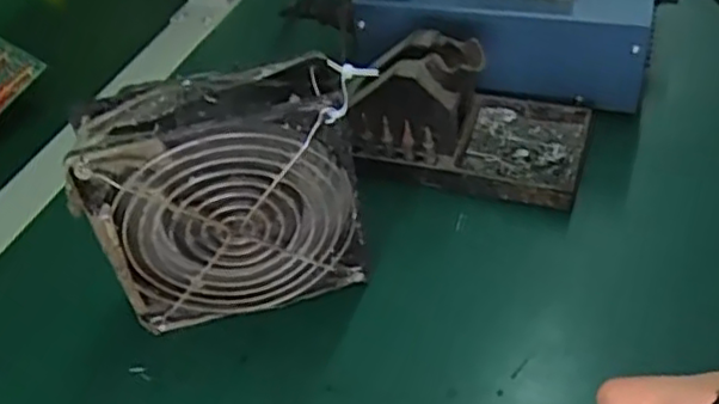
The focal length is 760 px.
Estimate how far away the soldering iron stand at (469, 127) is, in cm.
44.5
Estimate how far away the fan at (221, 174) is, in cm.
37.2
